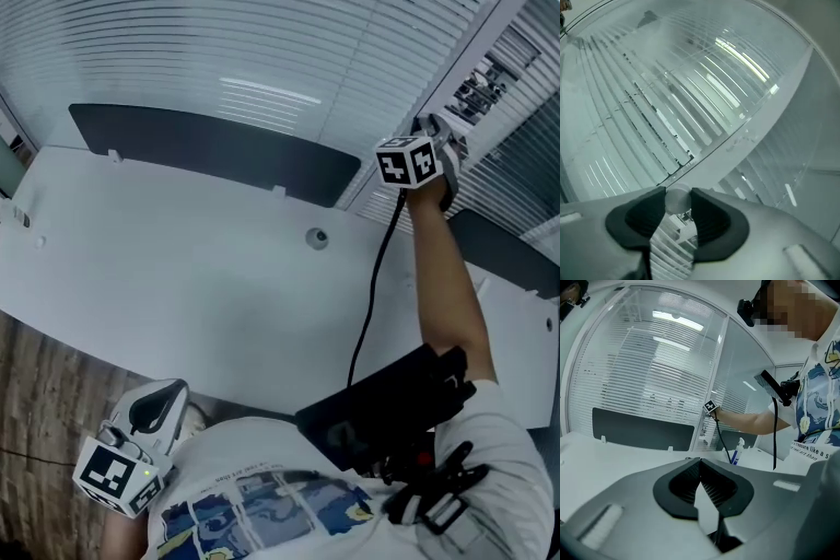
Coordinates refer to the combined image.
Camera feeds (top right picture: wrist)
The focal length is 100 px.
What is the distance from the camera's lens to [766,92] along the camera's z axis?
0.169m

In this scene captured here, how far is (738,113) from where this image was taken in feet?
0.510

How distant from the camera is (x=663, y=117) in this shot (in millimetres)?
138

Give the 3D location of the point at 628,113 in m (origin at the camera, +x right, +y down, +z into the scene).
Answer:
(-0.112, -0.044, 0.127)

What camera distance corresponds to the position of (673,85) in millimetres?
147

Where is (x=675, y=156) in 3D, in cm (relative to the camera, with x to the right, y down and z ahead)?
(-3.4, 2.3, 13.4)

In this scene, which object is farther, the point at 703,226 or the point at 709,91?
the point at 709,91

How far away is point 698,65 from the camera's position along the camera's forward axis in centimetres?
15.7

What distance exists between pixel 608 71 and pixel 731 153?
27.8 centimetres

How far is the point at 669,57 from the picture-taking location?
0.151 metres

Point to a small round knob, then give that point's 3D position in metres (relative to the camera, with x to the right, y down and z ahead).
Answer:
(676, 204), at (-0.024, 0.073, 0.098)

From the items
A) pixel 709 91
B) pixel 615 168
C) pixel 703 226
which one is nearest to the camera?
pixel 703 226

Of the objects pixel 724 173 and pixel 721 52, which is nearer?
pixel 724 173

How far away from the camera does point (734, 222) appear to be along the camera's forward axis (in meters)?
0.047

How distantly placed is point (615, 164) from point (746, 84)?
257mm

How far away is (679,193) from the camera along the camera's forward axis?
0.327ft

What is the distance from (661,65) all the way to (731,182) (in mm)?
228

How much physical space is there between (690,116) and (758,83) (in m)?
0.154
